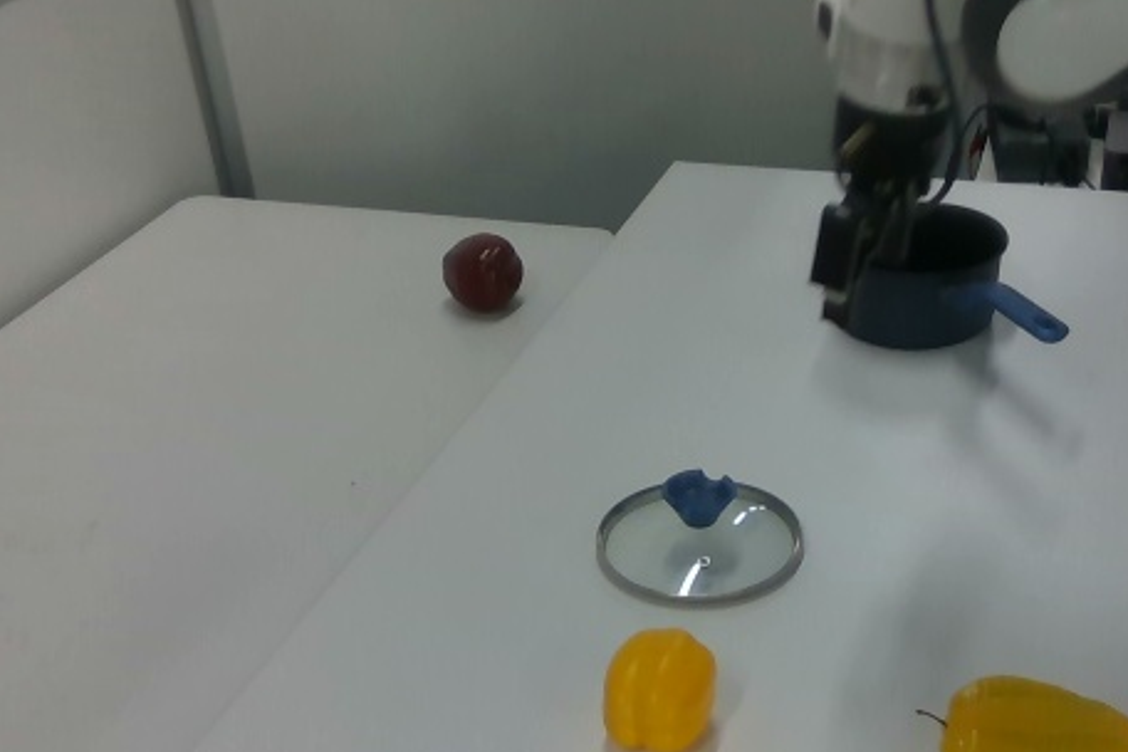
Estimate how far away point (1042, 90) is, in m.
0.834
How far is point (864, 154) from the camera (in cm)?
99.6
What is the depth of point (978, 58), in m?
0.848
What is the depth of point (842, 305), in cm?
106.6
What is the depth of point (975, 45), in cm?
84.3
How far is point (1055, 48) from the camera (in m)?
0.812
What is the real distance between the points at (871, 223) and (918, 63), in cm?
12.9
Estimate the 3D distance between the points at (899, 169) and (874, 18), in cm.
10.8
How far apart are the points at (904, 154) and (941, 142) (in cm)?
3.1
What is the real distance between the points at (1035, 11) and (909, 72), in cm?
14.0
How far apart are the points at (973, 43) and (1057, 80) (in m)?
0.053
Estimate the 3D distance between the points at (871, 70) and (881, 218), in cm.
11.7
